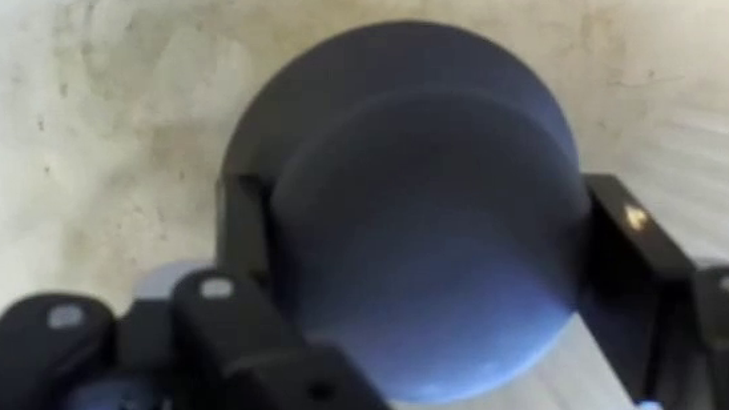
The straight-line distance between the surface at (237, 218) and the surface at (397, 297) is 3 cm.
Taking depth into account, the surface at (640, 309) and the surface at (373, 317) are 4 cm apart.
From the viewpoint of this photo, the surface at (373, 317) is 16 cm away.
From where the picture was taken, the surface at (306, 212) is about 15 cm away.
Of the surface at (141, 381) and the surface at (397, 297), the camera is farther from the surface at (397, 297).
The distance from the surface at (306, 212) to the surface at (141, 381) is 5 cm.
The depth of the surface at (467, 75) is 16 cm.
